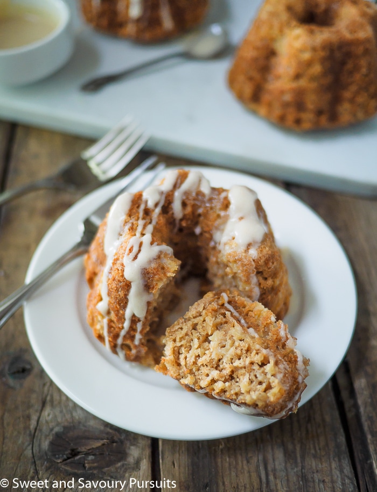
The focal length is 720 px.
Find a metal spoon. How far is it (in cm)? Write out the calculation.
Position in the image: (189, 49)
Edge pixels: (82, 89), (227, 35)
Span in the image = √((227 − 82)² + (89 − 35)²) = 155 px
Real span ≈ 11.6 cm
Depth = focal length × real span ÷ span in the image = 720 × 11.6 ÷ 155 = 53.9 cm
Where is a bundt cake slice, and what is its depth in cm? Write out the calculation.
Position in the image: (236, 356)
Edge pixels: (175, 322), (302, 391)
Span in the image = √((302 − 175)² + (391 − 322)²) = 145 px
Real span ≈ 6.7 cm
Depth = focal length × real span ÷ span in the image = 720 × 6.7 ÷ 145 = 33.3 cm
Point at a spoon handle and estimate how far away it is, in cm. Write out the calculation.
Position in the image: (125, 72)
Edge pixels: (81, 90), (183, 52)
Span in the image = √((183 − 81)² + (90 − 52)²) = 109 px
Real span ≈ 7.9 cm
Depth = focal length × real span ÷ span in the image = 720 × 7.9 ÷ 109 = 52.2 cm
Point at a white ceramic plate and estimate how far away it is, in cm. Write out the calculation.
Position in the image: (159, 390)
Edge pixels: (40, 358), (353, 285)
Span in the image = √((353 − 40)² + (358 − 285)²) = 321 px
Real span ≈ 16.1 cm
Depth = focal length × real span ÷ span in the image = 720 × 16.1 ÷ 321 = 36.1 cm
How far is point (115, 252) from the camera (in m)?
0.350
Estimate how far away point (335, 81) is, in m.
0.459
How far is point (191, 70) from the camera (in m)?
0.529
